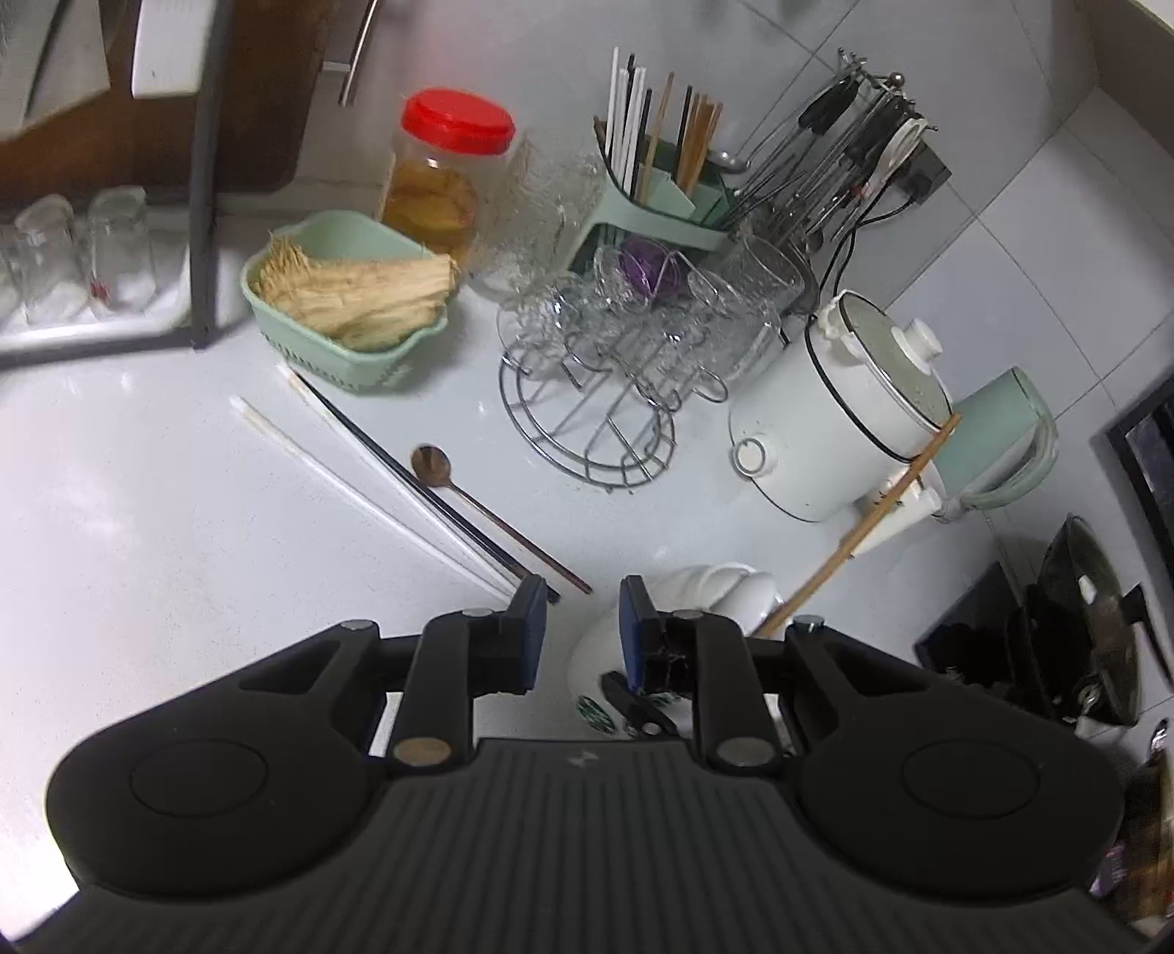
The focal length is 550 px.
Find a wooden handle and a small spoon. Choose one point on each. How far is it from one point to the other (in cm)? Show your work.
Wooden handle: pixel (475, 501), depth: about 36.9 cm
Small spoon: pixel (430, 461), depth: about 35.9 cm
Gap in the image plane: about 3.9 cm
Depth gap = 36.9 - 35.9 = 1.0 cm
Total distance = sqrt(gap in the image plane^2 + depth gap^2) = sqrt(3.9^2 + 1.0^2) = 4.0 cm
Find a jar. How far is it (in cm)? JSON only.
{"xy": [454, 137], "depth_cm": 34.3}
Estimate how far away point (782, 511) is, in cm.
52.6
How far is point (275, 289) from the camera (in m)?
0.32
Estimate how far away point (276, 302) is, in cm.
32.0
